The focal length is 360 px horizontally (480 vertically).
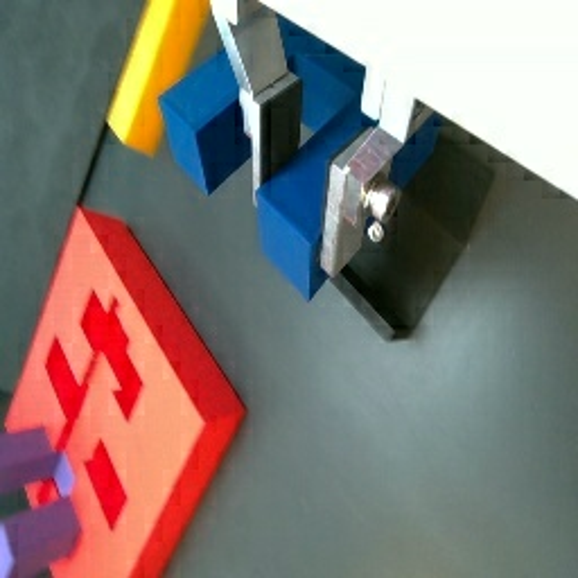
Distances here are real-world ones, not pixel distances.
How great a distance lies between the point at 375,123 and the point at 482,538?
19.1 cm

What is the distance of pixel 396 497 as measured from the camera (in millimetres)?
236

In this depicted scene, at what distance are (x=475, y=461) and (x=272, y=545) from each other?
0.162m

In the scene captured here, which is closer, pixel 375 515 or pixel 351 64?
pixel 351 64

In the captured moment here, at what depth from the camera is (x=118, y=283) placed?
31.8 centimetres

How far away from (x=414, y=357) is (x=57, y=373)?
1.208 feet

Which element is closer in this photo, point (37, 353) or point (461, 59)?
point (461, 59)

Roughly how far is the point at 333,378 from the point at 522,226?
0.464ft

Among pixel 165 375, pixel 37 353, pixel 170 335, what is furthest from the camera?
pixel 37 353

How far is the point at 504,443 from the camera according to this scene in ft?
0.674

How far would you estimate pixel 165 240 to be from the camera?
36.8 cm

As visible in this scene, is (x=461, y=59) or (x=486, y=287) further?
(x=486, y=287)

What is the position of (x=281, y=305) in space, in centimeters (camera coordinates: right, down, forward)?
(-0.1, 0.9, 29.1)

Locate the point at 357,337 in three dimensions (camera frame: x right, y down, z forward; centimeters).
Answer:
(5.5, 2.5, 25.5)

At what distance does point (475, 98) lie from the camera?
0.064 meters

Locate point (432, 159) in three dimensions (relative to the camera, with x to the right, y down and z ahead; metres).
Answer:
(0.088, -0.058, 0.206)

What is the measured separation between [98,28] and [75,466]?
0.360 metres

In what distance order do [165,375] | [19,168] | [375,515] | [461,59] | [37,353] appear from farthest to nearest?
[19,168]
[37,353]
[165,375]
[375,515]
[461,59]

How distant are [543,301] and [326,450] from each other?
15.7cm

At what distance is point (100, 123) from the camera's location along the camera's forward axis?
42.8 cm

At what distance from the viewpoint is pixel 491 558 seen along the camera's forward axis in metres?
0.206

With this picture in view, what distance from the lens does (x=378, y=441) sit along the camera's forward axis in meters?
0.244

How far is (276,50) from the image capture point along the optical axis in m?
0.137
